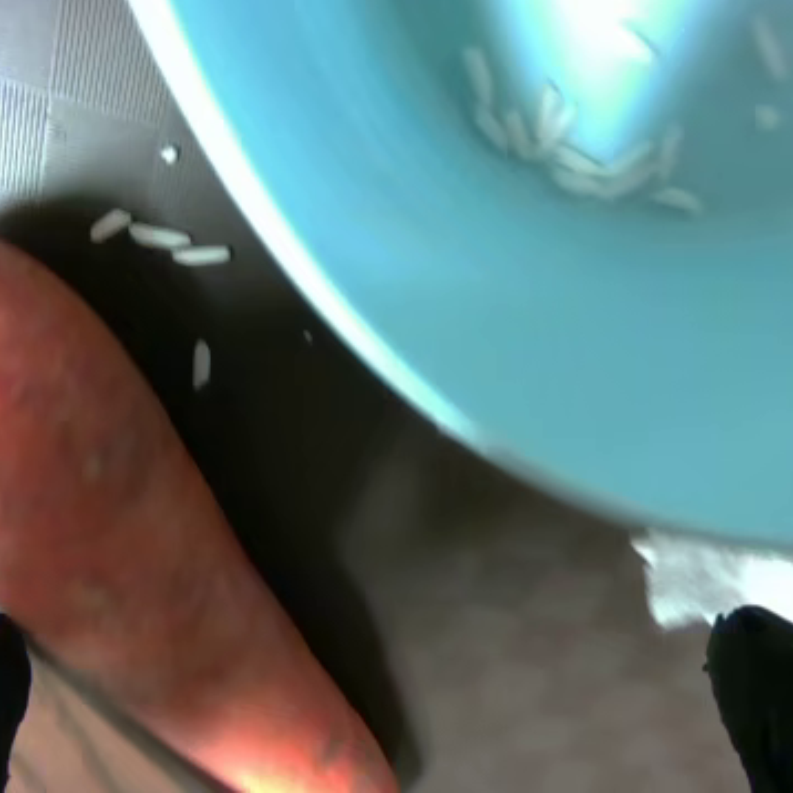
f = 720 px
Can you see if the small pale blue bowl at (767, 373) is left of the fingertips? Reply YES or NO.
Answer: NO.
